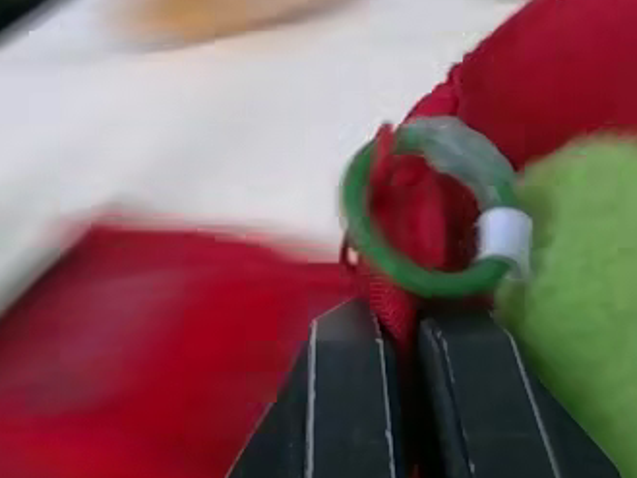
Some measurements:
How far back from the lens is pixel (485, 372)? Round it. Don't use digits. Three inches
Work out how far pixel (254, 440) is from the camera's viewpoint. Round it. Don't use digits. Three inches
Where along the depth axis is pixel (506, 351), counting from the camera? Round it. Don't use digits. Three inches
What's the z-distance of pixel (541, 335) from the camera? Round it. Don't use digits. Three inches
